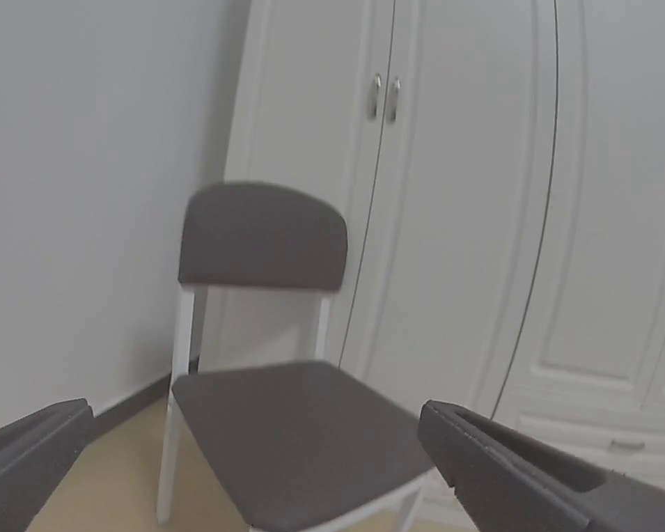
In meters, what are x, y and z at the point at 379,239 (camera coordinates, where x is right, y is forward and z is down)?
(0.110, 0.860, -0.062)

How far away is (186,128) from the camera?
1.041 meters

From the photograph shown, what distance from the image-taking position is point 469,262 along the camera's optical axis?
825mm

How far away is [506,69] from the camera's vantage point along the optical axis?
2.453ft

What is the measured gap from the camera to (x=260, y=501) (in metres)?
0.380

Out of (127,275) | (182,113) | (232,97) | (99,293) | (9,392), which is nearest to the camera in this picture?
(9,392)

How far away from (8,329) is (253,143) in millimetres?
742

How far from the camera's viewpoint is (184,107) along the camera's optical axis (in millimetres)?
1003

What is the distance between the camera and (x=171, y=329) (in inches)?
46.93

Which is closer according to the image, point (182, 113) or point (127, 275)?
point (127, 275)

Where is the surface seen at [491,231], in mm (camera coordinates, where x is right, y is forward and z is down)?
(361, 807, -72)

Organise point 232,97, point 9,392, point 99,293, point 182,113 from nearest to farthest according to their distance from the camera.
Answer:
point 9,392 → point 99,293 → point 182,113 → point 232,97

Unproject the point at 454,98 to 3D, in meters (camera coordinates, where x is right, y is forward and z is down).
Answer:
(0.294, 0.783, -0.375)

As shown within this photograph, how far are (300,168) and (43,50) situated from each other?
25.44 inches

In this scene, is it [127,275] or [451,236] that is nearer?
[451,236]

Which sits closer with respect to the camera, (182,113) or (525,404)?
(525,404)

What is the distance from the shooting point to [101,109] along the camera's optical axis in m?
0.690

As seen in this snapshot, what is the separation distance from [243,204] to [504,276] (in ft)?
1.962

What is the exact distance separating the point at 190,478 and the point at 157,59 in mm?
1185

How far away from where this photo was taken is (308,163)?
86.9 centimetres

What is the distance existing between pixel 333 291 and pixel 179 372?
383mm

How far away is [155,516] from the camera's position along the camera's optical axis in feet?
2.338

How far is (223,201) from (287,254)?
6.85 inches
